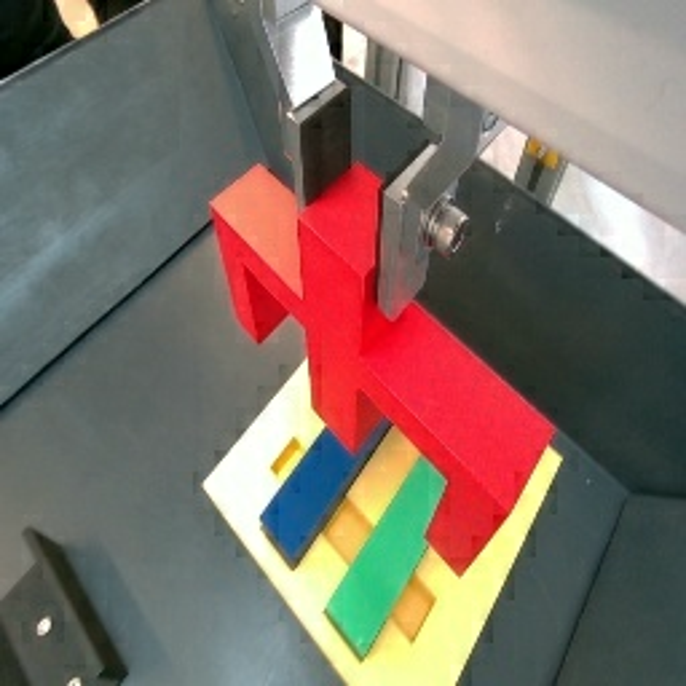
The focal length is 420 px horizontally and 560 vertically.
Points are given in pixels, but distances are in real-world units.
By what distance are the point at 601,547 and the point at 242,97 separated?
589 mm

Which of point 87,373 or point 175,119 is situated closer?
point 87,373

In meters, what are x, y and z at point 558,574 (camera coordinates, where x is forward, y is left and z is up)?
(0.384, -0.207, -0.161)

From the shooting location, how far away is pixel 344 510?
0.371m

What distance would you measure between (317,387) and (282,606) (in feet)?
0.772

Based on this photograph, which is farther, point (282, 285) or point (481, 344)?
point (481, 344)

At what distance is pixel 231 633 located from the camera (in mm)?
364

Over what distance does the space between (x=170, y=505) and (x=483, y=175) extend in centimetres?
37.4

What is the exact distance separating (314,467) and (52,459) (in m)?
0.290

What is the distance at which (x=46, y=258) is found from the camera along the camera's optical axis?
46.8 centimetres

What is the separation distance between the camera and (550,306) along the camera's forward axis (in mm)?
377

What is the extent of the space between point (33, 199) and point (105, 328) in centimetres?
12.9

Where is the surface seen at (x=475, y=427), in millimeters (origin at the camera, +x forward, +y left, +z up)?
(146, -49, -22)

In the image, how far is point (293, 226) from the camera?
0.192 meters

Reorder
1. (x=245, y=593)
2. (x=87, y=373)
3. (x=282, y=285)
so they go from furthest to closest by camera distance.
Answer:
(x=87, y=373)
(x=245, y=593)
(x=282, y=285)

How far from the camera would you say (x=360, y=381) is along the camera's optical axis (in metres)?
0.168

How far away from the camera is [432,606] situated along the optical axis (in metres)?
0.332

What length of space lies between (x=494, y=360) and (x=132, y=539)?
0.398 metres

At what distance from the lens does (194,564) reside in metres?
0.387

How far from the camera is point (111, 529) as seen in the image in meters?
0.400

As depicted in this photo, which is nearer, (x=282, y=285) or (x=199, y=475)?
(x=282, y=285)

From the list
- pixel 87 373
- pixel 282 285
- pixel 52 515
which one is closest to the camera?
pixel 282 285

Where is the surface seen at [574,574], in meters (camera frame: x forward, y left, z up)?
(0.384, -0.222, -0.162)
